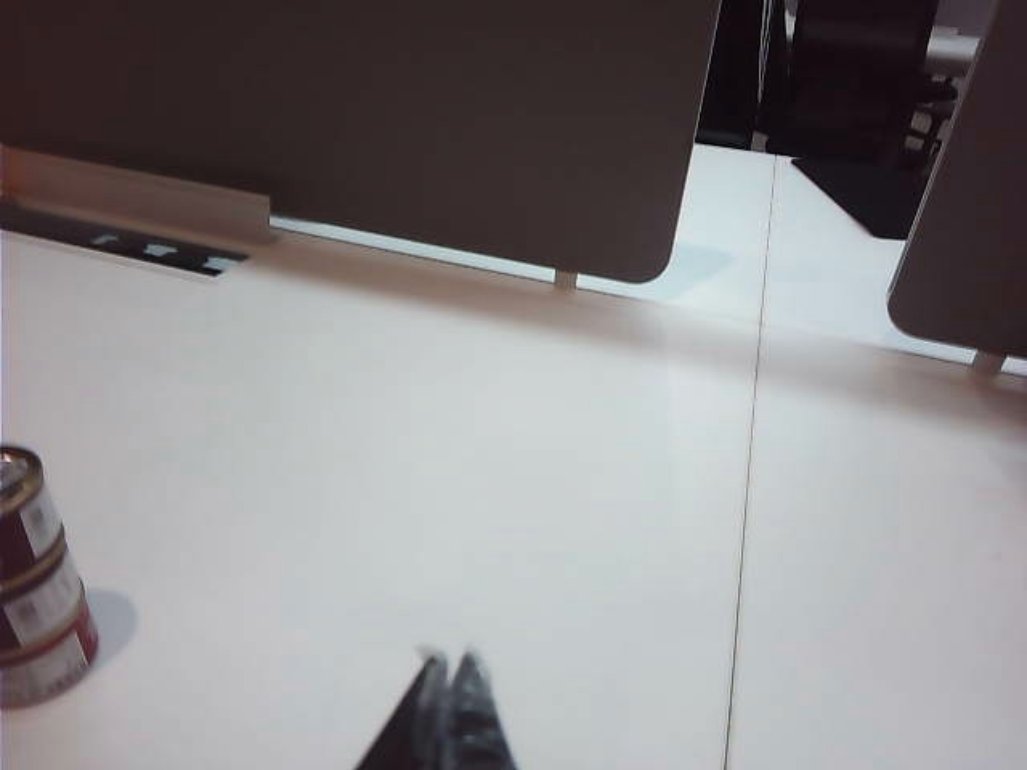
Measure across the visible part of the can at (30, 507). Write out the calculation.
Physical span ≈ 4.7 cm
Edge pixels: (30, 453), (30, 568)
Span in the image = 568 − 453 = 115 px
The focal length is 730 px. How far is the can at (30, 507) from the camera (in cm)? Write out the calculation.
Depth = focal length × physical span ÷ span in the image = 730 × 4.7 ÷ 115 = 29.8 cm
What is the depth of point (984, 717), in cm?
35.9
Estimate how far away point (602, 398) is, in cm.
58.2
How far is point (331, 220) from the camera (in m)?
0.788
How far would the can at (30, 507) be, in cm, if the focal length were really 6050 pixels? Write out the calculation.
Depth = focal length × physical span ÷ span in the image = 6050 × 4.7 ÷ 115 = 247.3 cm
